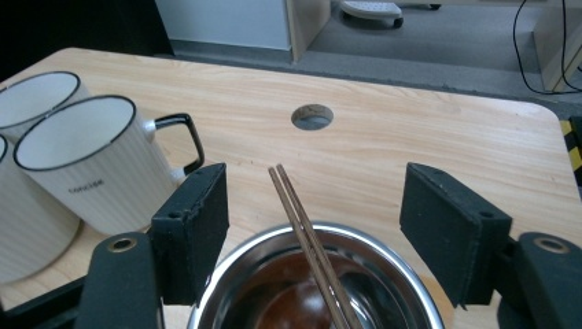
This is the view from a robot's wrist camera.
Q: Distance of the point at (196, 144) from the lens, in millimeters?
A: about 265 mm
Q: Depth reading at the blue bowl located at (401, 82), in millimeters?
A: no blue bowl visible
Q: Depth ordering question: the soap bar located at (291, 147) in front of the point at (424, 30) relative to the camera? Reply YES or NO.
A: not in the image
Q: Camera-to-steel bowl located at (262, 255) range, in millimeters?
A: about 198 mm
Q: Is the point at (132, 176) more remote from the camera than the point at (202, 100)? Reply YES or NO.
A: NO
